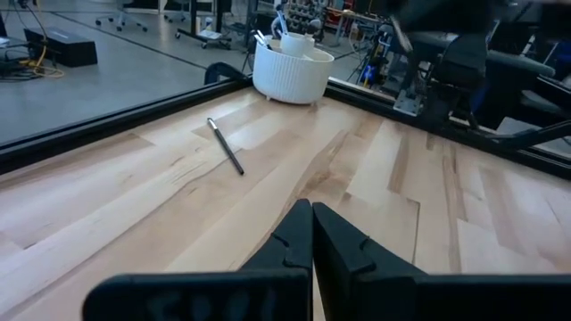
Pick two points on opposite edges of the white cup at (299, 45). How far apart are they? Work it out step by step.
Physical size ≈ 5.7 cm
Edges: (281, 41), (312, 49)
Size in the image = √((312 - 281)² + (49 - 41)²) = 32 px
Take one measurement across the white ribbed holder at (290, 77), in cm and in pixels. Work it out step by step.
Physical size ≈ 13.9 cm
Edges: (254, 65), (327, 81)
Size in the image = √((327 - 254)² + (81 - 65)²) = 75 px
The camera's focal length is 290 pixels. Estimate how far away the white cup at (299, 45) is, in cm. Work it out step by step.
Distance = focal length × physical size / size in the image = 290 × 5.7 / 32 = 51.7 cm
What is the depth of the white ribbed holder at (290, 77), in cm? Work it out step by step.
Distance = focal length × physical size / size in the image = 290 × 13.9 / 75 = 53.7 cm
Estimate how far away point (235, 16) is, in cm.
488.3
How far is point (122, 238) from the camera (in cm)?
22.7
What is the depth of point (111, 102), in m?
2.202
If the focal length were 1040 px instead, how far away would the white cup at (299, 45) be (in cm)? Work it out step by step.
Distance = focal length × physical size / size in the image = 1040 × 5.7 / 32 = 185.2 cm
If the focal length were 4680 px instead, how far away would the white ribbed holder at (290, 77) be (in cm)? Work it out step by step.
Distance = focal length × physical size / size in the image = 4680 × 13.9 / 75 = 867.4 cm
